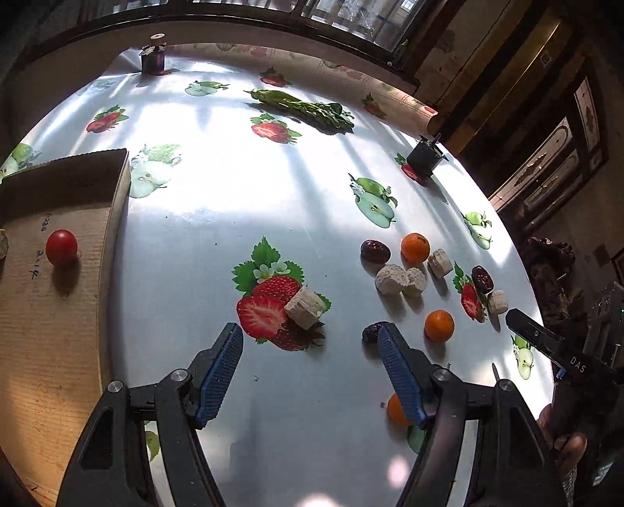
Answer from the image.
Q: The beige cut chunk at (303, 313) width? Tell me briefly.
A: About 2.4 cm across.
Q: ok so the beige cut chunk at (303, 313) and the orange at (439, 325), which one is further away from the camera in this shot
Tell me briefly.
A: the orange
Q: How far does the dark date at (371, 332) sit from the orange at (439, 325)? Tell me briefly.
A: It comes to 7.9 cm.
